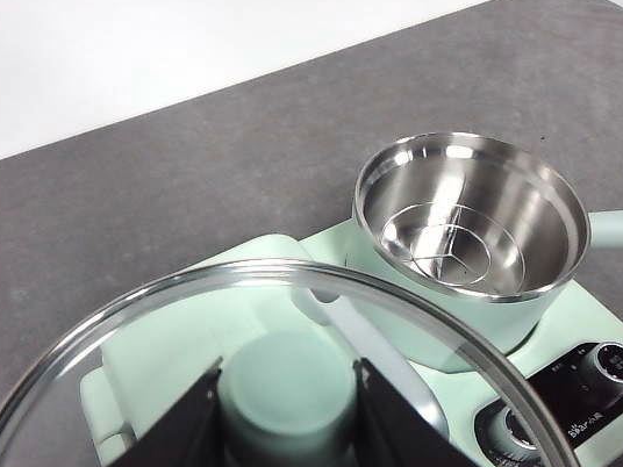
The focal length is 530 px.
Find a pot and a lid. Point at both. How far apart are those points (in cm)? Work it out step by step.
Pot: at (470, 223), depth: about 42.4 cm
Lid: at (245, 380), depth: about 10.1 cm
Gap in the image plane: about 16.1 cm
Depth gap = 42.4 - 10.1 = 32.3 cm
Straight-line distance = sqrt(gap in the image plane^2 + depth gap^2) = sqrt(16.1^2 + 32.3^2) = 36.1 cm
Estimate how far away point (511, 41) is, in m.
0.77
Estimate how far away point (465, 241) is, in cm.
42.5
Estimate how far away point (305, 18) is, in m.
0.69
